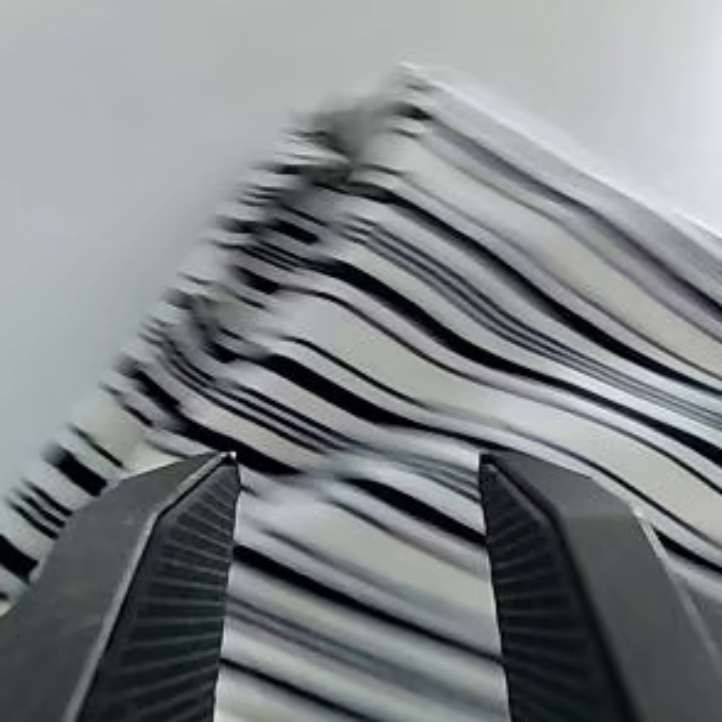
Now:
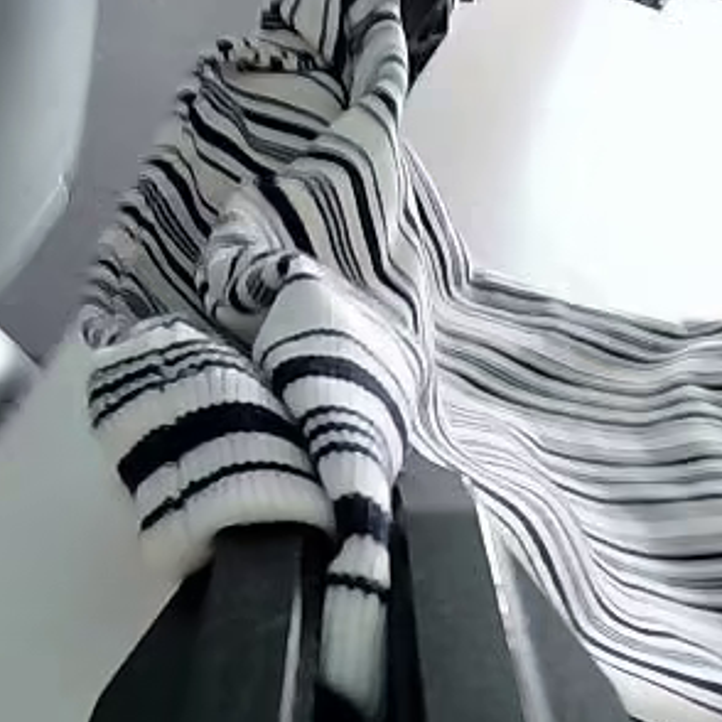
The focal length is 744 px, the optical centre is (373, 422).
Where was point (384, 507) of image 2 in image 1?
moved
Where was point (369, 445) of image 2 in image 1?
moved
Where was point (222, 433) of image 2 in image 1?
moved
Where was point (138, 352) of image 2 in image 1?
moved
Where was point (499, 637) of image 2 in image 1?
on the gripper
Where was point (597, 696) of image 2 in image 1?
on the gripper
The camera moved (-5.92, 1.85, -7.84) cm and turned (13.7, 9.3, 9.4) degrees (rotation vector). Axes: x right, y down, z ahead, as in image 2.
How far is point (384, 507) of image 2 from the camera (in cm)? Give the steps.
In image 1: it moved, so can't triangulate
Depth by eye: about 7.0 cm
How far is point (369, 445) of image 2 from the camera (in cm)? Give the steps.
In image 1: it moved, so can't triangulate
Depth by eye: about 7.5 cm
